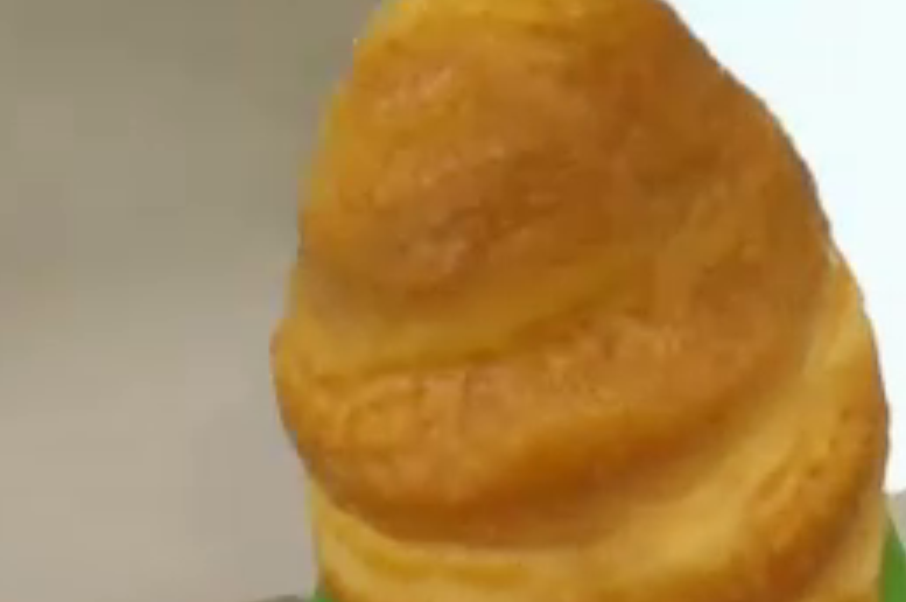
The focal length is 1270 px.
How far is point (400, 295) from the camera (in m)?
0.092
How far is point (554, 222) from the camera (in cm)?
8.9
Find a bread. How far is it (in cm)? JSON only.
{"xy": [578, 369], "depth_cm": 9.0}
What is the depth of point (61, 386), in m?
0.341
